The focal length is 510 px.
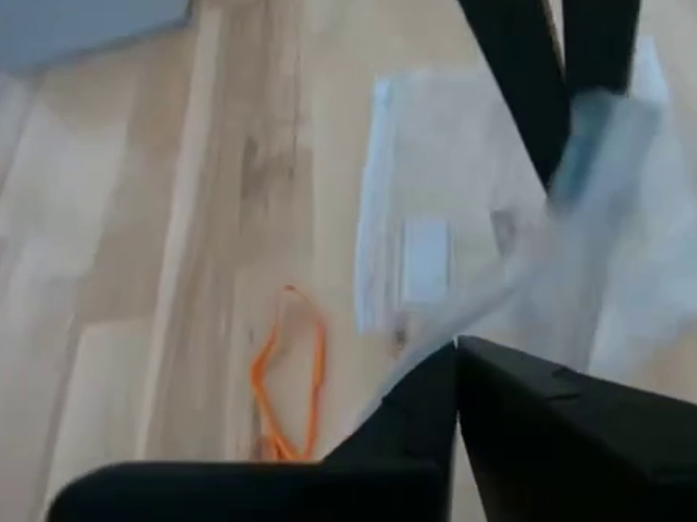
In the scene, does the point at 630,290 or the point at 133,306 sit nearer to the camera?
the point at 630,290

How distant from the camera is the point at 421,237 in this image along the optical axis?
0.24 meters

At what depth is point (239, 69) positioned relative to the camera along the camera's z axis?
35.1cm

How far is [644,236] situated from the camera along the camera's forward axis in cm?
20.8

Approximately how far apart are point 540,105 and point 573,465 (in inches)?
2.08

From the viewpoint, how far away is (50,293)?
30.1 cm

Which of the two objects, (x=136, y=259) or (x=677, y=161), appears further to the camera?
(x=136, y=259)

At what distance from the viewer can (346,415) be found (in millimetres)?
213

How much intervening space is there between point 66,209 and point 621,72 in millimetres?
338

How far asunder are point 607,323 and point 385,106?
171mm

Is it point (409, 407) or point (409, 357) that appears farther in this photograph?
point (409, 357)

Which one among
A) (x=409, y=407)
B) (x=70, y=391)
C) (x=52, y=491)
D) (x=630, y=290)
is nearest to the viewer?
(x=409, y=407)

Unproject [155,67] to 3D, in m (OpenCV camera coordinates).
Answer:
(-0.137, -0.138, 0.381)

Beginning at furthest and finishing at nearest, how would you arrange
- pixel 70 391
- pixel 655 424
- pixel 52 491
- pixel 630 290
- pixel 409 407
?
pixel 70 391 → pixel 52 491 → pixel 630 290 → pixel 409 407 → pixel 655 424

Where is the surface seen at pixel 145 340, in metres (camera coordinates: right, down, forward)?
(-0.100, 0.040, 0.265)

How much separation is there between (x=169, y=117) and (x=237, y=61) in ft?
0.20

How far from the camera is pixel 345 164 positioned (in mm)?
281

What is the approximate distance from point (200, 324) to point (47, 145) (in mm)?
206

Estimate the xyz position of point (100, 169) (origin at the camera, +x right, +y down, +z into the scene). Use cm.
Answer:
(-15.7, -5.9, 34.2)

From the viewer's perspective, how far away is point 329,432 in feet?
0.69

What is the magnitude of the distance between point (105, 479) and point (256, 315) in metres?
0.21

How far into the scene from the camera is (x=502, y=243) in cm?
22.8

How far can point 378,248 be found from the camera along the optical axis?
248 mm
